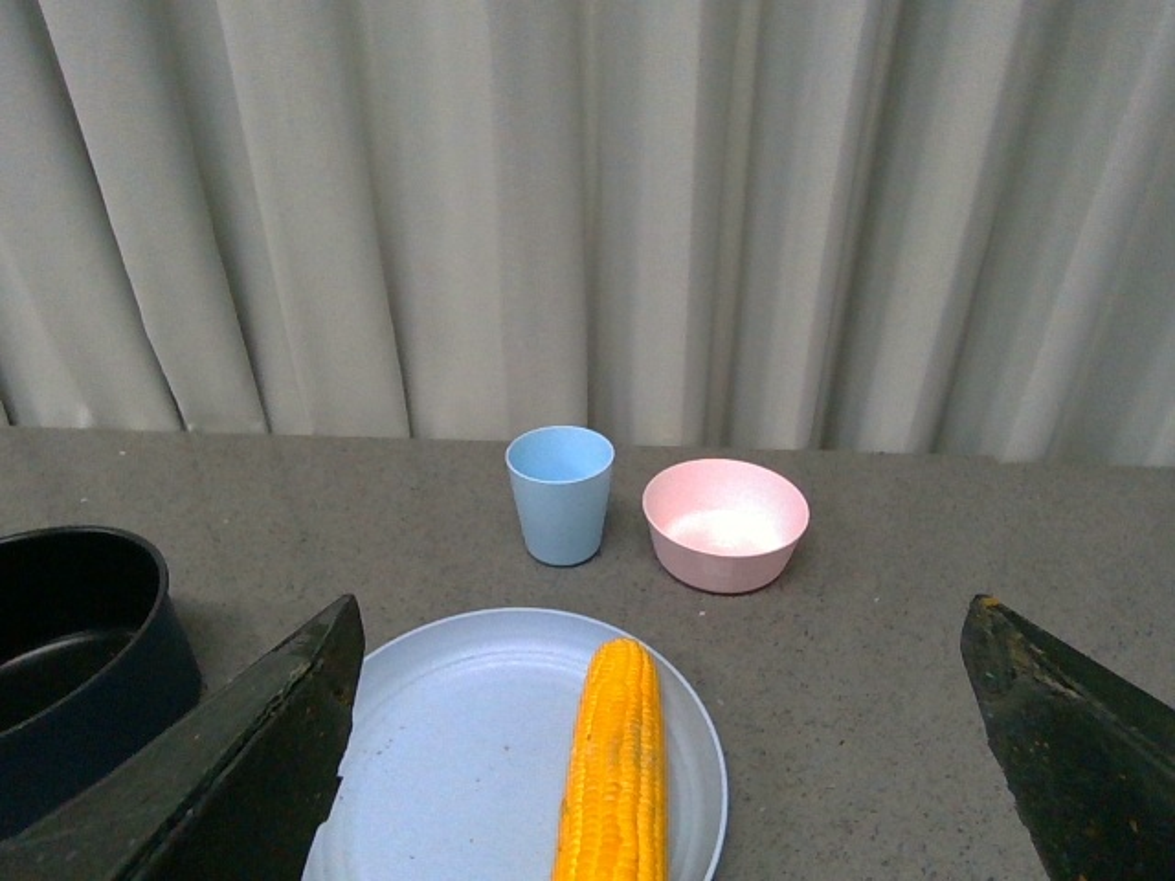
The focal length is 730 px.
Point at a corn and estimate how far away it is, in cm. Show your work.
Position in the image: (614, 768)
Edges: (571, 758), (667, 758)
Span in the image = 667 − 571 = 96 px
Real span ≈ 4.6 cm
Distance = focal length × real span ÷ span in the image = 730 × 4.6 ÷ 96 = 35.0 cm
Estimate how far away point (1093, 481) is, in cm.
64.4
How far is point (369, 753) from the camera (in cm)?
40.3
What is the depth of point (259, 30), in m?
0.526
